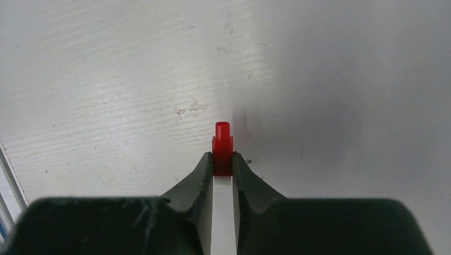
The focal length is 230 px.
What's the fingertip-to-target distance if the target is the red cap (centimeters)? A rough figure will do. Tell me briefly. Close to 1 centimetre.
